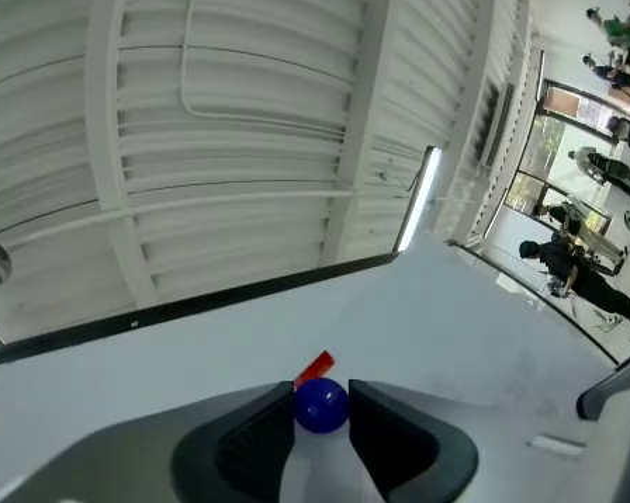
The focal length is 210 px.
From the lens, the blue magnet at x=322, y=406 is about 8 centimeters away.
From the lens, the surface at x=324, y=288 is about 20 centimeters away.
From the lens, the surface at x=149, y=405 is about 8 centimeters away.
